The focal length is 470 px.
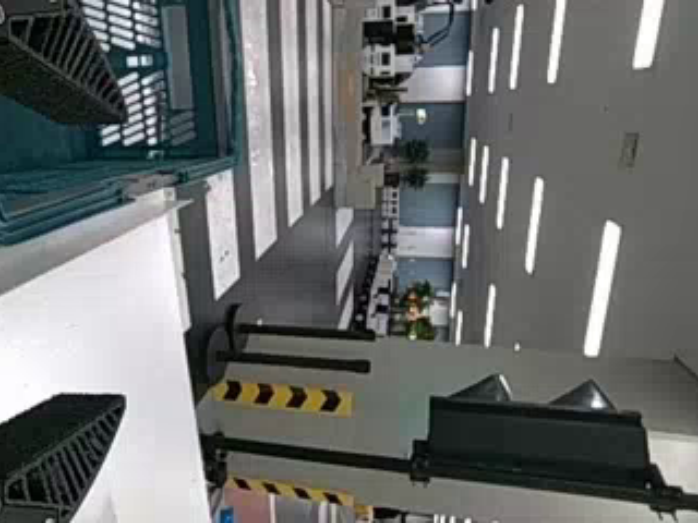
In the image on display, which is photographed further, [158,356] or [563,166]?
[563,166]

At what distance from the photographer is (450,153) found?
13688 millimetres

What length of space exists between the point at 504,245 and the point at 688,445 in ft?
19.59

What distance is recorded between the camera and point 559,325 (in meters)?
5.23

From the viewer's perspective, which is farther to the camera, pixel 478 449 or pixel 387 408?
pixel 387 408

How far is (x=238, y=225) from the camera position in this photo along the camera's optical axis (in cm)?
295.8

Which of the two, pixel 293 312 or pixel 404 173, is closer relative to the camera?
pixel 293 312

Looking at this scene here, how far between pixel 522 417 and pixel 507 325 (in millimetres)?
6202

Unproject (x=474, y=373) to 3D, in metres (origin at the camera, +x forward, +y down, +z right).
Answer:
(2.863, 0.662, 0.729)

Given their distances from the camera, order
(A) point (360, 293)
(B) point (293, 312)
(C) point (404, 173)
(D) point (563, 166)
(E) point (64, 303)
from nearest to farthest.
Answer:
(E) point (64, 303), (B) point (293, 312), (D) point (563, 166), (A) point (360, 293), (C) point (404, 173)

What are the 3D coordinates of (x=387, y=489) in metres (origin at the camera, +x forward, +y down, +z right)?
(2.661, 1.272, 0.207)

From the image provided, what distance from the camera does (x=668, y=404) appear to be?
101.86 inches

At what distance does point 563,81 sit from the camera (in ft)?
17.88

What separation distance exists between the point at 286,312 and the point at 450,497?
7.192 ft

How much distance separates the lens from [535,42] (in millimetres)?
6705

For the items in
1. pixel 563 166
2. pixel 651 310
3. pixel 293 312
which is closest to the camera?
pixel 651 310

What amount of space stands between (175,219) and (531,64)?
249.05 inches

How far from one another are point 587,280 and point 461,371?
222.8 cm

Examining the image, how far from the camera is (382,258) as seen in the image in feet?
43.92

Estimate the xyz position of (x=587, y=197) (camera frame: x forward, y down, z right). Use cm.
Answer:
(457.4, -59.5, 218.9)

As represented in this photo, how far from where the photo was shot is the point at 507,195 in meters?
8.18

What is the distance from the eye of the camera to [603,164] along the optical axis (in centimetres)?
427.1

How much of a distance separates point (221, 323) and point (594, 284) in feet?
10.79
